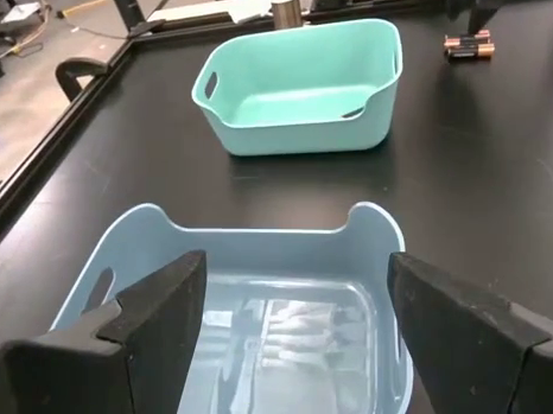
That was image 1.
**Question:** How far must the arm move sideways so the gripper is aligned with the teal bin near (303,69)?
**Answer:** Right: 1.6in.

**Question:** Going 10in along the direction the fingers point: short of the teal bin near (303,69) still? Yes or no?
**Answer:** Yes.

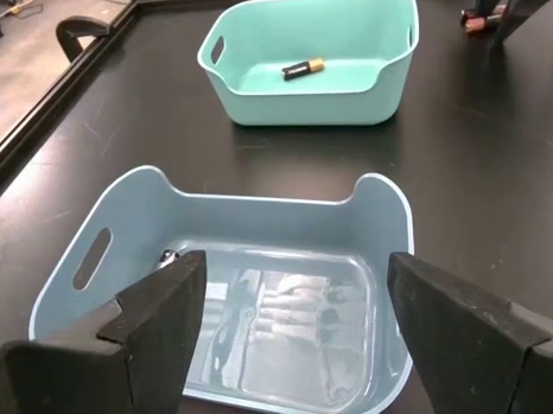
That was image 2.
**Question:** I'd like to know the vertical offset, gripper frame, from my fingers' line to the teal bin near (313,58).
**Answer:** Up: 2.5in.

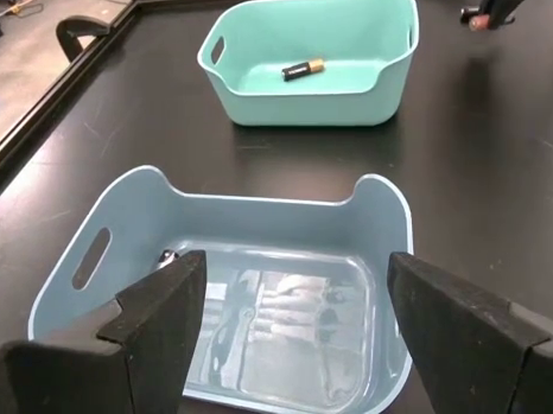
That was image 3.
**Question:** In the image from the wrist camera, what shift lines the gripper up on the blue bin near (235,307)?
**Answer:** Left: 1.2in, then down: 4.5in.

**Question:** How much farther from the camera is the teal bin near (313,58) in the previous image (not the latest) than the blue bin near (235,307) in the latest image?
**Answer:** 8.4in.

